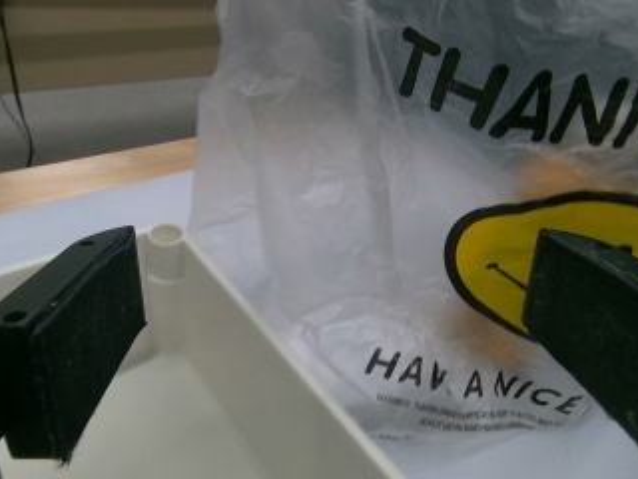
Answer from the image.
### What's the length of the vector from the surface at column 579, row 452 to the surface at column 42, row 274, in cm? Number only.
28.8

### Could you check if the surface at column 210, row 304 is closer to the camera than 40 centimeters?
Yes.

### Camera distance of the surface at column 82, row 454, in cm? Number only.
20.0

